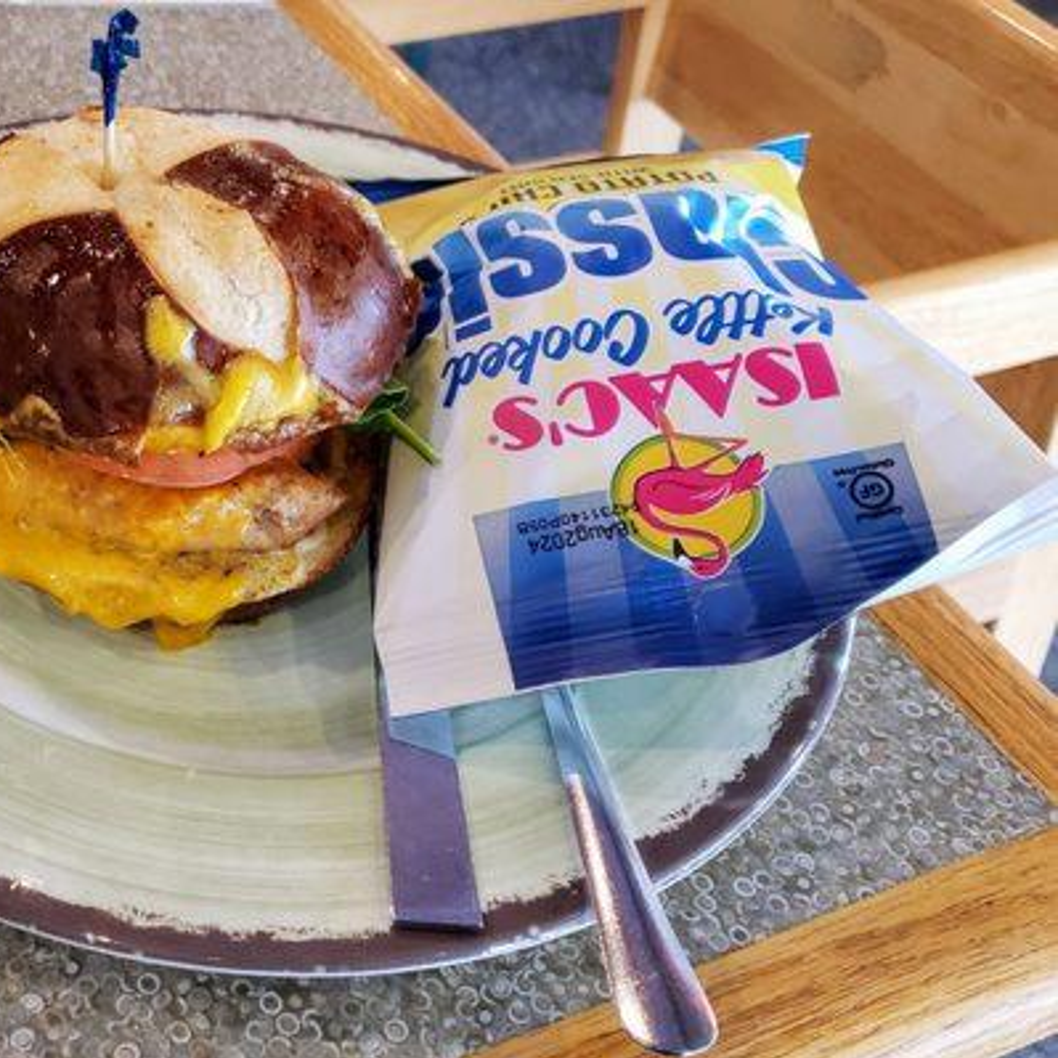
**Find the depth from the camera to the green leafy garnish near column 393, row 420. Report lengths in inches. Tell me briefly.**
I'd say 19.3 inches.

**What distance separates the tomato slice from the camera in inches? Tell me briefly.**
About 18.4 inches.

